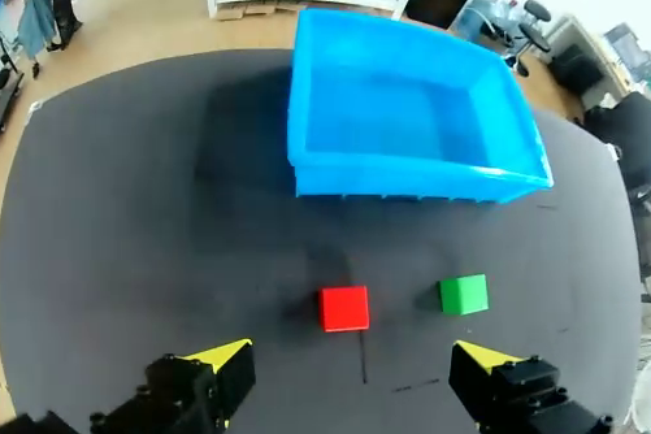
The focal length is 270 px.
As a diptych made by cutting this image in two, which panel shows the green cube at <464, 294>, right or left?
right
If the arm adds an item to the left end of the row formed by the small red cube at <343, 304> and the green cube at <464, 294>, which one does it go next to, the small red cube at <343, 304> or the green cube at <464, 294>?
the small red cube
